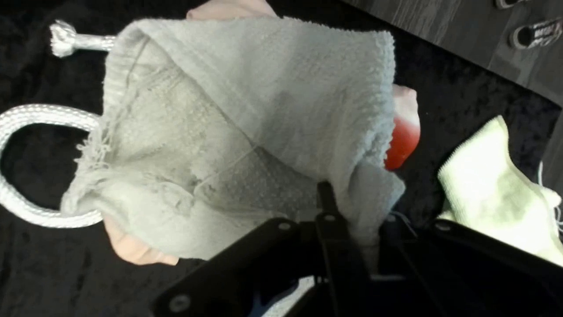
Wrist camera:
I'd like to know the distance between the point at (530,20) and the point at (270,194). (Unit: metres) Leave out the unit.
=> 0.369
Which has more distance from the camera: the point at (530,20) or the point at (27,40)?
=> point at (530,20)
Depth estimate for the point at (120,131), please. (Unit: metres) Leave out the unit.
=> 0.189
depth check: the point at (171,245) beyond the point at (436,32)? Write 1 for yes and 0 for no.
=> 0
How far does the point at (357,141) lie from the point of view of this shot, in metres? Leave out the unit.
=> 0.145
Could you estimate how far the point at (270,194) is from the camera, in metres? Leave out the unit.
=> 0.181
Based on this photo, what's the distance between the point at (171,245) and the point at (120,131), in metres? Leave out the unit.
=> 0.073
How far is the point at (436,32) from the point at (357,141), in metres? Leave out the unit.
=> 0.250
